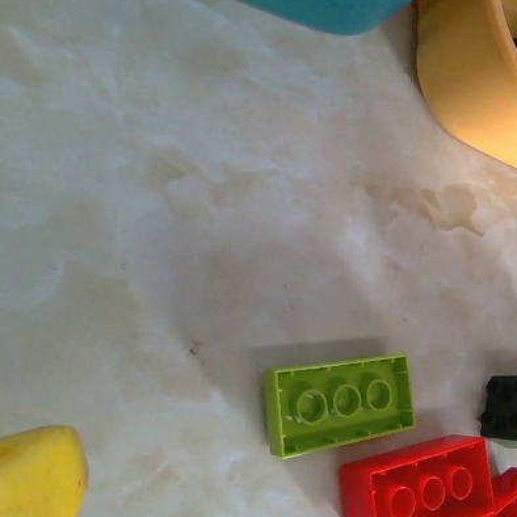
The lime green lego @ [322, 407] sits 19.5 centimetres from the camera.
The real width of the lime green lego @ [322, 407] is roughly 3.1 centimetres.
